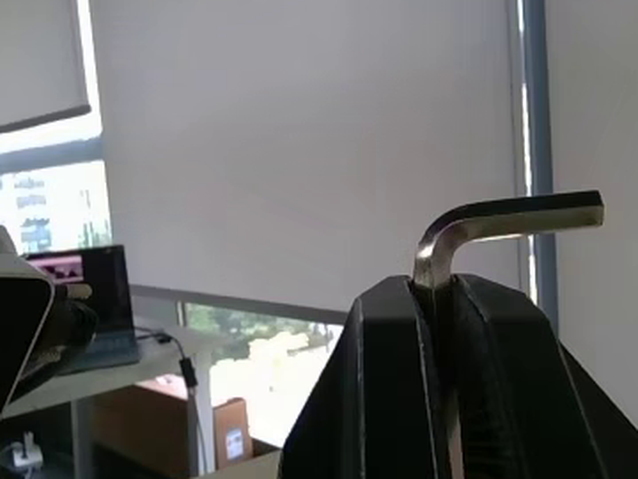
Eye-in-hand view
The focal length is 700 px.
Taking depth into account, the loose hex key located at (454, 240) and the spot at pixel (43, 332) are 4.0 in apart.
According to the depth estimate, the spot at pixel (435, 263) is 3.7 in from the camera.
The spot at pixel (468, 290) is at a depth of 3.4 in.
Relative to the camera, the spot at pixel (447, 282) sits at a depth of 3.6 in.
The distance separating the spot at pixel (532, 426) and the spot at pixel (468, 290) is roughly 1.0 in.
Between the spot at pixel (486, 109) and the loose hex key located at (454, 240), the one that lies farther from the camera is the spot at pixel (486, 109).
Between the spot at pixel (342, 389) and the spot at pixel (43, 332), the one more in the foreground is the spot at pixel (342, 389).
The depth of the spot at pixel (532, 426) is 2.5 in.
